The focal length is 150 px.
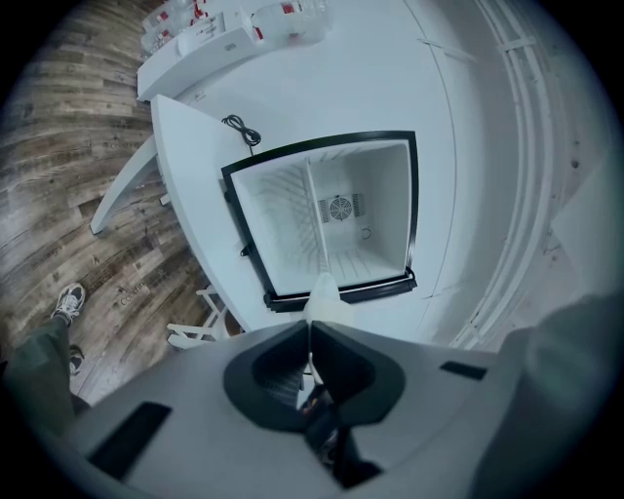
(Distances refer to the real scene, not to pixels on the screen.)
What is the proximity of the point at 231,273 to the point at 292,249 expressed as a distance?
0.317 metres

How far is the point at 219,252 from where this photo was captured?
11.42 inches

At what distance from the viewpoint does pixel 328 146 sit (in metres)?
0.270

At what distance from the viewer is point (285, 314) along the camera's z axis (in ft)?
1.534

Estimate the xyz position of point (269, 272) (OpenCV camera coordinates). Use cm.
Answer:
(-12.1, 6.8, 41.7)

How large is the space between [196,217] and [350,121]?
66.5cm

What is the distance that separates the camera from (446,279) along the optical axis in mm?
1319

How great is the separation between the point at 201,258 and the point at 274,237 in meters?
0.274

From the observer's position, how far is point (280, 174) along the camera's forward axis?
480 millimetres

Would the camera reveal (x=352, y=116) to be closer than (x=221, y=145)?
No

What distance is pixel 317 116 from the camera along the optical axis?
477 millimetres

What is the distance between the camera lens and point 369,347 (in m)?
0.063

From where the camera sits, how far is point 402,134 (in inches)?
9.73

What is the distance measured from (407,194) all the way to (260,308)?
513 mm

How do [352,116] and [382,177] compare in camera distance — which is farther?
[352,116]

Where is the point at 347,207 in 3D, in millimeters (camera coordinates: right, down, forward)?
(134, -154, 521)

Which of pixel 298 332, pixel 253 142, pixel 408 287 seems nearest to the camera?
pixel 298 332

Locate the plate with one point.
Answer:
(321,291)
